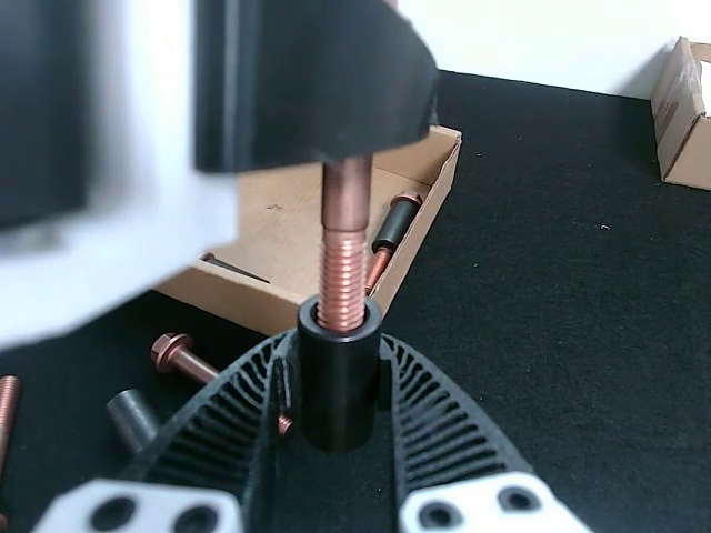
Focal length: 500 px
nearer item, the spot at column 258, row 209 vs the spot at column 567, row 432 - The spot at column 567, row 432.
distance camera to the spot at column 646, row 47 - 39.1 cm.
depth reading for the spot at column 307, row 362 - 11.3 cm.
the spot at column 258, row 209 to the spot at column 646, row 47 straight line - 32.5 cm.
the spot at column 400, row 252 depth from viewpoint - 25.4 cm.
